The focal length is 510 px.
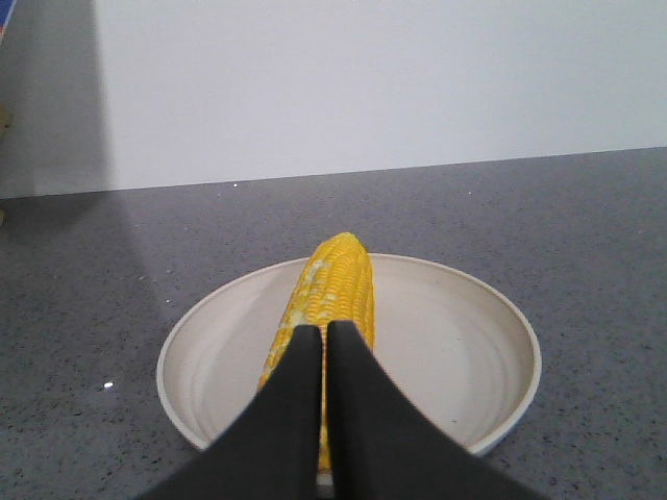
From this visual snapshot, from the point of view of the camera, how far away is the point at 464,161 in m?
0.665

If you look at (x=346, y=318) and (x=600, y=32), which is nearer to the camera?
(x=346, y=318)

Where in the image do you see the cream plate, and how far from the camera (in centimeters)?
[459, 345], 29.3 centimeters

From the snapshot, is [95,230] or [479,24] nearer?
[95,230]

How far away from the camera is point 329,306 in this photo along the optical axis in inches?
10.31

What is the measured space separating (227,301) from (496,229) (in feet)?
0.833

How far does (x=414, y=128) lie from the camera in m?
0.654

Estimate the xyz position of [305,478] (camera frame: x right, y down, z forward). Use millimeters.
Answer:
(-2, 30, 61)

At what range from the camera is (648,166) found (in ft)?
1.943

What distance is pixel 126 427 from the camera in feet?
0.864

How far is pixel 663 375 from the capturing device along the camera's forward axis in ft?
0.894

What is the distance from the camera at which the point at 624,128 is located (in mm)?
657

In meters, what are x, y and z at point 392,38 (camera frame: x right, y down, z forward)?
(0.085, -0.222, 0.614)

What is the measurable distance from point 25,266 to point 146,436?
0.279 metres

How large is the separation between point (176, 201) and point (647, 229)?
47.1 centimetres

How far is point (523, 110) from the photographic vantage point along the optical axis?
646 millimetres

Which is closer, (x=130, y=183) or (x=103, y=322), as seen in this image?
(x=103, y=322)
